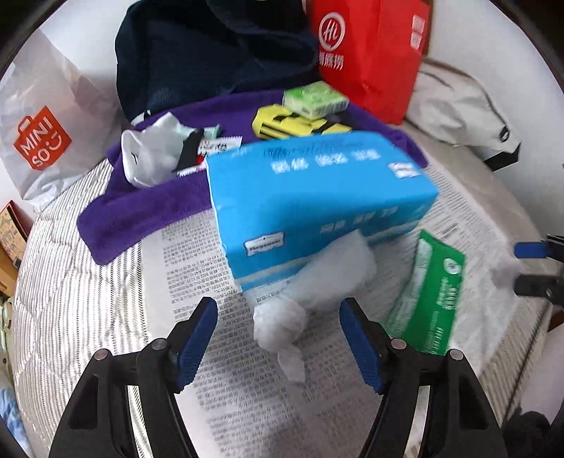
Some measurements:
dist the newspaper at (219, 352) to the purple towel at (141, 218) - 0.125 meters.
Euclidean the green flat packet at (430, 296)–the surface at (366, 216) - 0.084 meters.
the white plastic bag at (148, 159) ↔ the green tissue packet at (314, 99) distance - 0.198 meters.
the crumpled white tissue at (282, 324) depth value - 0.102 meters.
